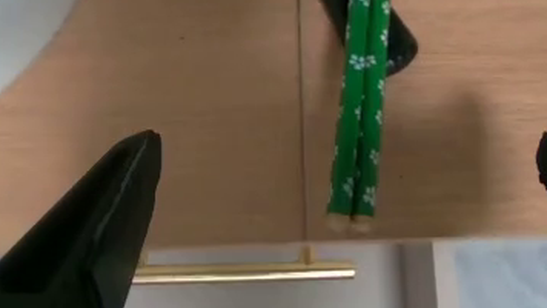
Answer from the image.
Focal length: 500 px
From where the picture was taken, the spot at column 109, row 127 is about 18.0 centimeters away.
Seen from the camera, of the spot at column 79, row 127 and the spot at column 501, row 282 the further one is the spot at column 501, row 282.
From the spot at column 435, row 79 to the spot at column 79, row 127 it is 12.9 centimeters.
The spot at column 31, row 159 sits 17.9 centimeters from the camera.
